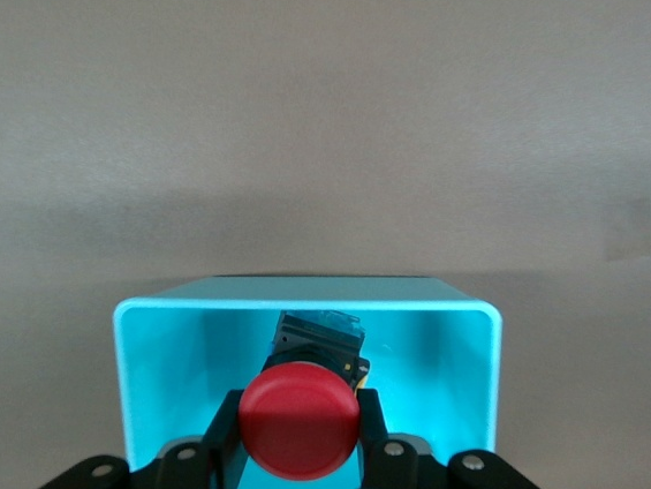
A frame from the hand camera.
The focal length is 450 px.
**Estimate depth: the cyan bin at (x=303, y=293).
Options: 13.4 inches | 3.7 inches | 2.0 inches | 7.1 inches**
7.1 inches

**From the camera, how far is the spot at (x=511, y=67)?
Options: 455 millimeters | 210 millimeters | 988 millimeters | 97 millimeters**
210 millimeters

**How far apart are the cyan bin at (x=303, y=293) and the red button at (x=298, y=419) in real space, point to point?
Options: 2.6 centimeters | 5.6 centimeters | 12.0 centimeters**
5.6 centimeters

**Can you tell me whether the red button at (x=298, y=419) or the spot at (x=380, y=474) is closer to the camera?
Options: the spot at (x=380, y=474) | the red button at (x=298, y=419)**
the spot at (x=380, y=474)

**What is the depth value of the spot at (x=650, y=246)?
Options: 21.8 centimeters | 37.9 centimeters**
21.8 centimeters

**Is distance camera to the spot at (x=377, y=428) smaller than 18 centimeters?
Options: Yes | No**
Yes

